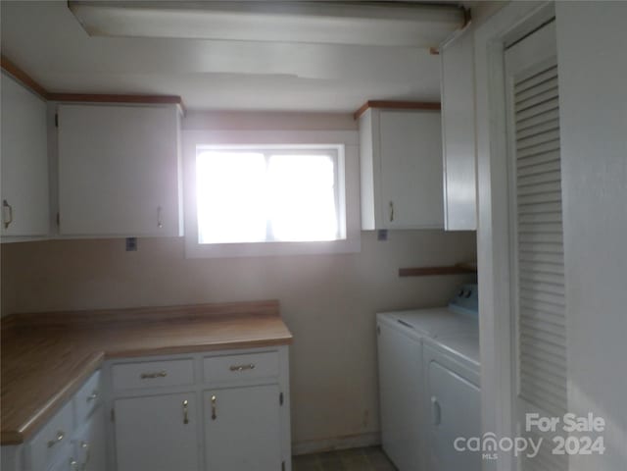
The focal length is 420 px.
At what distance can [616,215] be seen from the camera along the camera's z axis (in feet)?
2.41

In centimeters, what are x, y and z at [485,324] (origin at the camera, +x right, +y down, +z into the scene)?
(54, 28, 132)

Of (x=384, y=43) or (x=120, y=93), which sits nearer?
(x=384, y=43)

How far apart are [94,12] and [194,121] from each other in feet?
4.33

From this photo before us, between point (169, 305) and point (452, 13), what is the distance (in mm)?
2111

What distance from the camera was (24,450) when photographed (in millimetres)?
1271

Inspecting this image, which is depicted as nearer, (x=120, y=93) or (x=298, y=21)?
(x=298, y=21)

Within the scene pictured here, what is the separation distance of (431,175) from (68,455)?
2226 mm

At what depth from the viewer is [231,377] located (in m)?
2.09

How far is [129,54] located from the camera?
1.61 m

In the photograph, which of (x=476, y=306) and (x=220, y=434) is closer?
(x=220, y=434)

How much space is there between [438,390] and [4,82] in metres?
2.29

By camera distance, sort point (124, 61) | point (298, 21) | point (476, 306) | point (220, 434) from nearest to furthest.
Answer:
point (298, 21) → point (124, 61) → point (220, 434) → point (476, 306)

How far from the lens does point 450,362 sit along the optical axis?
5.90ft

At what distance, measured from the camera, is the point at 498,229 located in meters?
1.27

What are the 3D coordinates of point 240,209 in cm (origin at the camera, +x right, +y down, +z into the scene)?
(-47, -17, 270)

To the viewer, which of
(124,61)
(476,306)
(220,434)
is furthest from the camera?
(476,306)

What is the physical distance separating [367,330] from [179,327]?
1191 millimetres

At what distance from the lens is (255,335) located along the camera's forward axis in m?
2.17

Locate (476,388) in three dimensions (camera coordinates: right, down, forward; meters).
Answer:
(0.62, 0.58, 1.59)

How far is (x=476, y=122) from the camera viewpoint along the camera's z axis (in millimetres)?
1334

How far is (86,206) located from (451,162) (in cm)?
184

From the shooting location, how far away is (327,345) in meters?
2.72
